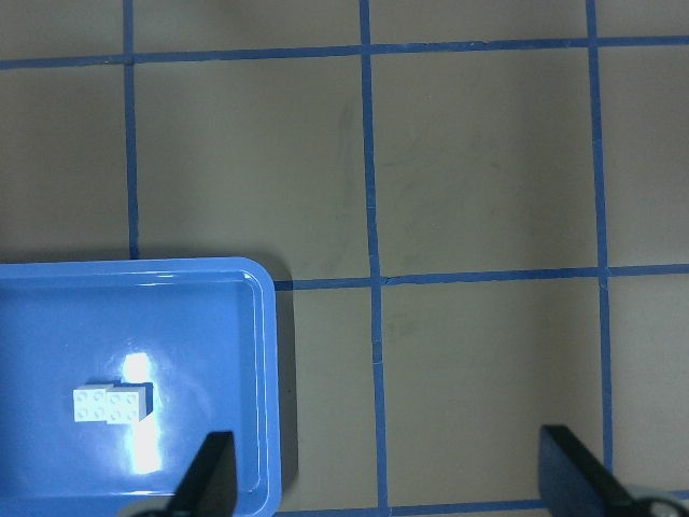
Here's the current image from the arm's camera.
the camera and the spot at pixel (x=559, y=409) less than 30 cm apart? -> no
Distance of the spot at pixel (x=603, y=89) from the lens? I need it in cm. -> roughly 51.9 cm
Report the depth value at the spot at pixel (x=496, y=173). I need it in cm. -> roughly 51.9 cm
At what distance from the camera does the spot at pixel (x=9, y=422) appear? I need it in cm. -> roughly 51.0 cm
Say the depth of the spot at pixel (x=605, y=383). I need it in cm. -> roughly 52.3 cm
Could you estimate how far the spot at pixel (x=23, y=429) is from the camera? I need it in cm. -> roughly 51.0 cm
